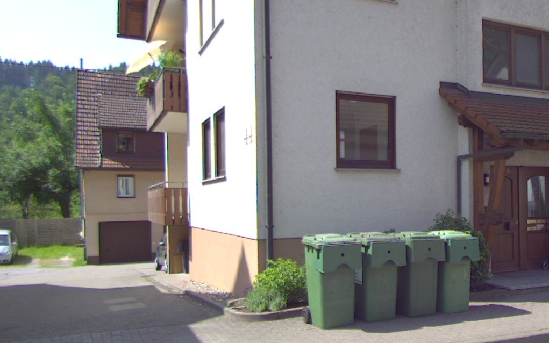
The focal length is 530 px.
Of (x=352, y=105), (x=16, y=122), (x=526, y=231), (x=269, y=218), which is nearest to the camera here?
(x=269, y=218)

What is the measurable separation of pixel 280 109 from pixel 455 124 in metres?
3.35

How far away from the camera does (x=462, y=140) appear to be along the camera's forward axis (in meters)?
9.22

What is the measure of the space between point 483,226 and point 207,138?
5777 millimetres

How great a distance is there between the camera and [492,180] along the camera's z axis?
8.60 m

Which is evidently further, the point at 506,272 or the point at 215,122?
the point at 215,122

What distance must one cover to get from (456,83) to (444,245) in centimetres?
384

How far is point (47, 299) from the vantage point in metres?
10.4

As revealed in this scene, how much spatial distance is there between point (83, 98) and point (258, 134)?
29.8m

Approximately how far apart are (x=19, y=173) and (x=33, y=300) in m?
33.8

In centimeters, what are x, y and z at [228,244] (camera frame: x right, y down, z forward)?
(-79, 126, 978)

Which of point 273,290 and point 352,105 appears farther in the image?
point 352,105

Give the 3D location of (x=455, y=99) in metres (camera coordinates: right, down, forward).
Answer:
(3.12, -1.22, 8.84)

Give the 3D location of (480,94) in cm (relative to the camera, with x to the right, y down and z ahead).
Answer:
(373, -136, 922)

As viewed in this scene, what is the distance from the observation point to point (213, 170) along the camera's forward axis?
11.2 meters

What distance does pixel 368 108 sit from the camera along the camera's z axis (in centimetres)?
1295

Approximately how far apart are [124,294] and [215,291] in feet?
6.20

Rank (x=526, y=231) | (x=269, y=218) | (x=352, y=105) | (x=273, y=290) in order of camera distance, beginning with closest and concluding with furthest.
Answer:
(x=273, y=290) → (x=269, y=218) → (x=526, y=231) → (x=352, y=105)

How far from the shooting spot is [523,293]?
25.3ft

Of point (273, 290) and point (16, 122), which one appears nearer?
point (273, 290)

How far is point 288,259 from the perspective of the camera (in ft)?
24.9

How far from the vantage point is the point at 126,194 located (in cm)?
3389

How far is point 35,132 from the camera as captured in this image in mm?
45220
